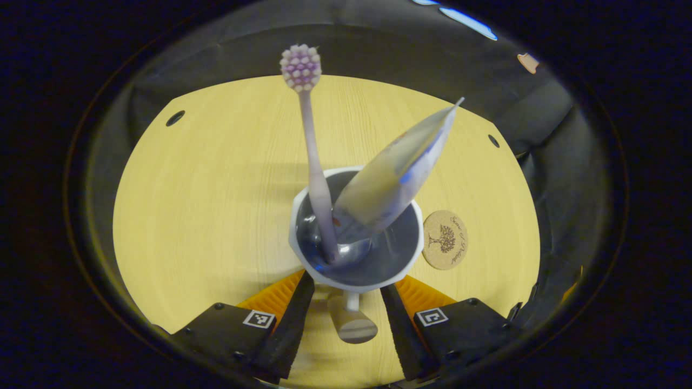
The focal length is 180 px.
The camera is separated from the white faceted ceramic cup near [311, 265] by 9.2 centimeters.
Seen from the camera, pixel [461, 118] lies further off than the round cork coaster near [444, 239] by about 15.3 centimeters.
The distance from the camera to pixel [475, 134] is 35.7 centimeters.
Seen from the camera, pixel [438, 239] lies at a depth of 21.5 centimeters.
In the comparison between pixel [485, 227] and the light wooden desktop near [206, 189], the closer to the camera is the light wooden desktop near [206, 189].
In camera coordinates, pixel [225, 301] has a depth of 13.4 centimeters.
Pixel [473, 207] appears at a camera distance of 25.4 centimeters.
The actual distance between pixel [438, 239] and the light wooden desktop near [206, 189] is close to 33.4 centimeters.
